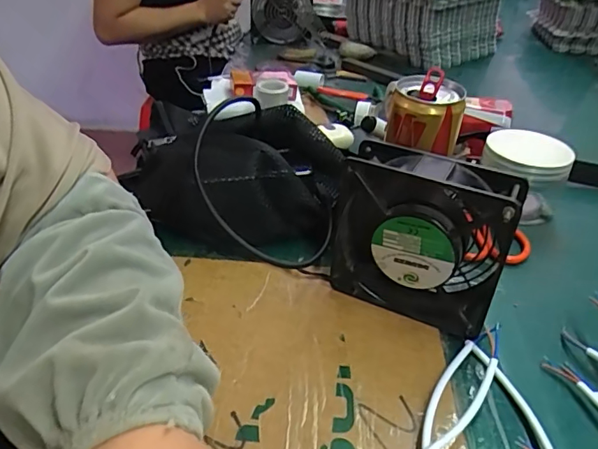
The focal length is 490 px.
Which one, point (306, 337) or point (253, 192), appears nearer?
point (306, 337)

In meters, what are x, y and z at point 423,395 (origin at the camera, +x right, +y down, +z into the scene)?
(0.082, 0.112, 0.323)

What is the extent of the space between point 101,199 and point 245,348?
141 millimetres

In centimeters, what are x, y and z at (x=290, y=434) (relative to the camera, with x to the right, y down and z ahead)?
(-0.5, 12.7, 29.7)

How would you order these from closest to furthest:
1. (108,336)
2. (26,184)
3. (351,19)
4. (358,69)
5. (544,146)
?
(108,336), (26,184), (544,146), (358,69), (351,19)

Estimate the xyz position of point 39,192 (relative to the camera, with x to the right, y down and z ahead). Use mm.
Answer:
(-158, -20, 298)

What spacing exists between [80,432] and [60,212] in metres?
0.147

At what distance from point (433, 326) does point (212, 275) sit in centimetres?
18.1

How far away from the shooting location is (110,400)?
0.716 feet

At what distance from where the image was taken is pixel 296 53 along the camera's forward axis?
2.965 feet

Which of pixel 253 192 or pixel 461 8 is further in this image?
pixel 461 8

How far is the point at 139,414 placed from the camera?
0.718 feet

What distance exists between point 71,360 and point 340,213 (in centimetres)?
21.9

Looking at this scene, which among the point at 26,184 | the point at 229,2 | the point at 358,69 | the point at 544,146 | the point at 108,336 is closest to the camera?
the point at 108,336

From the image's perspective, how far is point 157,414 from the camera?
22.4cm

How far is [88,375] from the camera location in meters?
0.222

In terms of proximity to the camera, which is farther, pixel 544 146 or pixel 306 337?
pixel 544 146

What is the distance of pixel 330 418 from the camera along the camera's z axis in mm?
308

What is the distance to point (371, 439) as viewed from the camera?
297 mm

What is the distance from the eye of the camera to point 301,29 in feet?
2.993

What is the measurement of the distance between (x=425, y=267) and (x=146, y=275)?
18.9 centimetres

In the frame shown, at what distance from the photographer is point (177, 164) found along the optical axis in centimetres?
45.6

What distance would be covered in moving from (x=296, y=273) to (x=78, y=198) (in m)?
0.183
